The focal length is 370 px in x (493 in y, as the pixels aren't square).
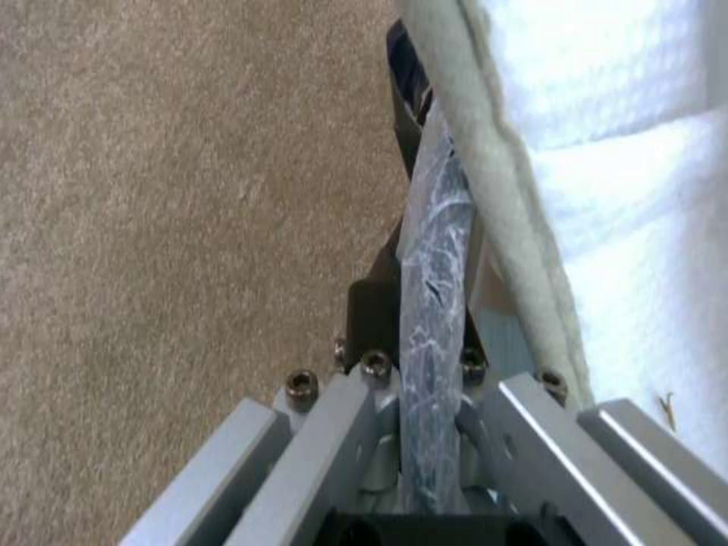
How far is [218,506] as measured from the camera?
2.60 inches

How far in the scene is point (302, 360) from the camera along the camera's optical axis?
329mm

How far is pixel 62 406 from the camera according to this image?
0.30 meters

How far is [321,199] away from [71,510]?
0.901ft

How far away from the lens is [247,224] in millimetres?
336

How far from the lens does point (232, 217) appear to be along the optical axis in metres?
0.33

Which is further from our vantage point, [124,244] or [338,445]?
[124,244]

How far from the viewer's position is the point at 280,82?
0.36 meters

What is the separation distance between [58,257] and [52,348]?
0.190ft

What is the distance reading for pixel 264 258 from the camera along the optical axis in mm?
335

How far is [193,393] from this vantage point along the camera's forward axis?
1.039ft

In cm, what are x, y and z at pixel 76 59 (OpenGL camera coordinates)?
(-26.0, 14.7, -33.3)

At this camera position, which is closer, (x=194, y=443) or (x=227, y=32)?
(x=194, y=443)

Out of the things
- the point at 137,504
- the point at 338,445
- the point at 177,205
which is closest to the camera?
the point at 338,445

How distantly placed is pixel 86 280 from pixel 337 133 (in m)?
0.24

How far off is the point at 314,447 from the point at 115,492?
306mm

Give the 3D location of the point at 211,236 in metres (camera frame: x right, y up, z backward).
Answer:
(-0.136, 0.026, -0.331)

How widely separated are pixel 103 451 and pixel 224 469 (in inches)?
11.89

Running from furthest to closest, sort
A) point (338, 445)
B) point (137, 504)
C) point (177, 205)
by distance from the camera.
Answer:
point (177, 205)
point (137, 504)
point (338, 445)

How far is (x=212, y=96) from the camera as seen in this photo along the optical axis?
34.6 cm

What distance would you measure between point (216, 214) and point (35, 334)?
0.534 ft

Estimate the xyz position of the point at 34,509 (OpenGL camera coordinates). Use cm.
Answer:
(-25.3, -13.5, -28.3)

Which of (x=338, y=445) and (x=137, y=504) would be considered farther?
(x=137, y=504)
